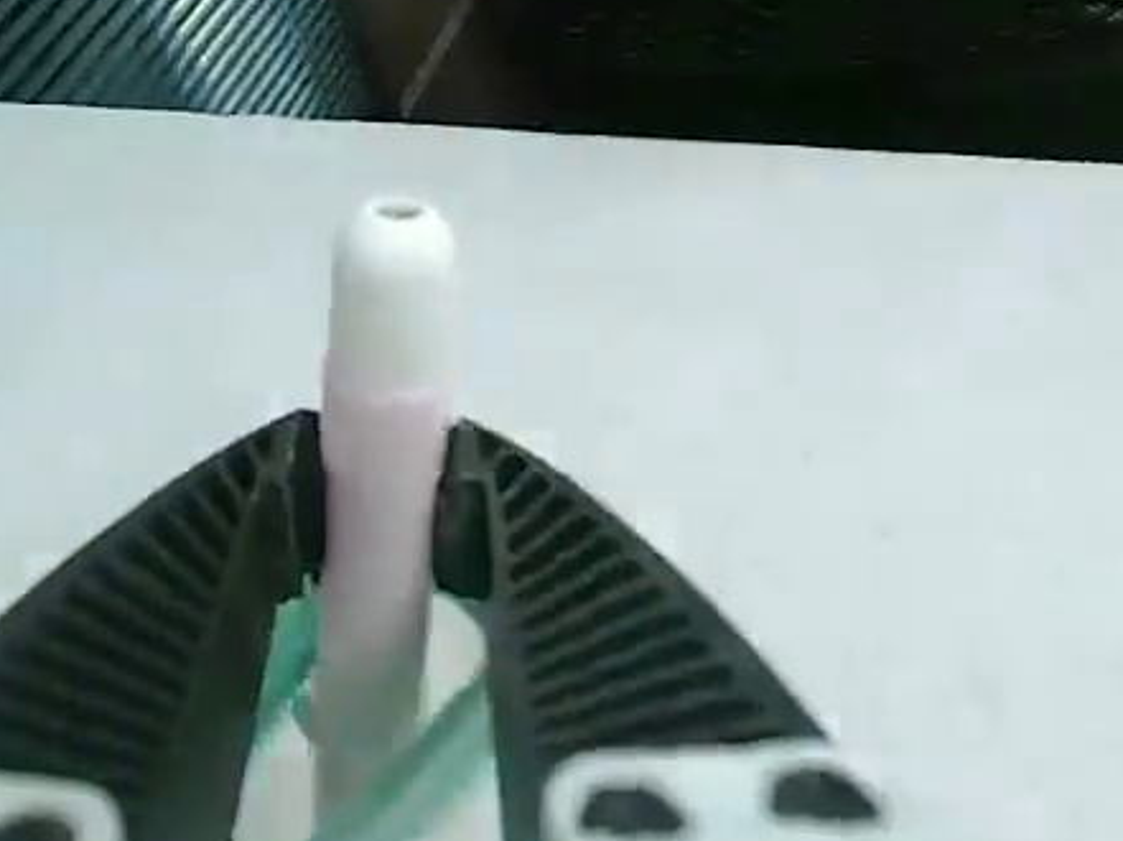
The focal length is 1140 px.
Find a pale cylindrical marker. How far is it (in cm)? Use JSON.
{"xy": [388, 363], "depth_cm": 12.8}
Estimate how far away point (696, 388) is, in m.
0.375
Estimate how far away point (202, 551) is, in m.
0.106
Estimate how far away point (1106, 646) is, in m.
0.300
